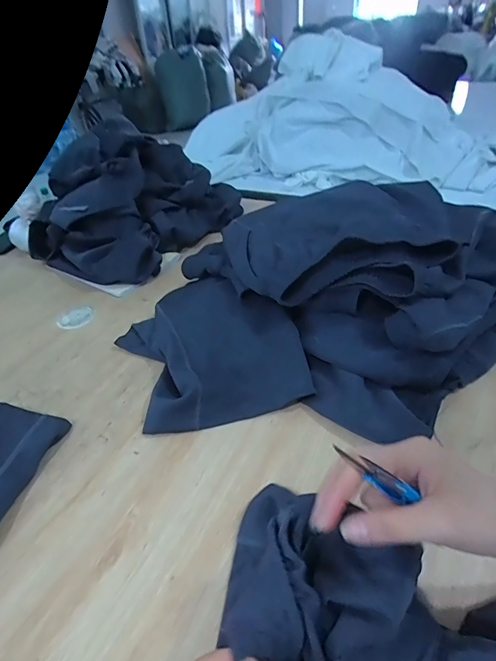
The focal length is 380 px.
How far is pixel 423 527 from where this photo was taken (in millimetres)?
224

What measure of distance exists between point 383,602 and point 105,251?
67.6cm

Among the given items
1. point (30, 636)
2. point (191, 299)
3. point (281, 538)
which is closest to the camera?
point (281, 538)

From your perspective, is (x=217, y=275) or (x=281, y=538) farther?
(x=217, y=275)

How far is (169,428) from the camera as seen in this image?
47.6 centimetres

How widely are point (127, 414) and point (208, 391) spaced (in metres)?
0.113

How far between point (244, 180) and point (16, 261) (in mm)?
706

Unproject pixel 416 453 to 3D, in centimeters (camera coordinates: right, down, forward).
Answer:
(10.7, 7.8, 24.3)

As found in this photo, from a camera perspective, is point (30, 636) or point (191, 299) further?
point (191, 299)

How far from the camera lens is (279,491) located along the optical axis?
1.257ft

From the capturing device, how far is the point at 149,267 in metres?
0.770

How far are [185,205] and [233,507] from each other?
28.57 inches

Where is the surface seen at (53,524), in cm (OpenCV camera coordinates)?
(-20.3, 20.2, 40.0)

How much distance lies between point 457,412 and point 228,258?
36.8cm

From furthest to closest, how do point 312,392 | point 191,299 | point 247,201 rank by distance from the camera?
point 247,201, point 191,299, point 312,392

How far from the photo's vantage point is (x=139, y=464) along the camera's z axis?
1.458 feet

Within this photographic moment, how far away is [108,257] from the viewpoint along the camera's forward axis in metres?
0.729

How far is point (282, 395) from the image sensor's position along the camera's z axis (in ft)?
1.586

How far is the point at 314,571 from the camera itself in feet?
0.841

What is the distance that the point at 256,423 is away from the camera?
473 mm

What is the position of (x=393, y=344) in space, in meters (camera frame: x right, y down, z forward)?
(0.180, 0.017, 0.473)

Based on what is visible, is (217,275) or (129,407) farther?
(217,275)

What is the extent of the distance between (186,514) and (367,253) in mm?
375
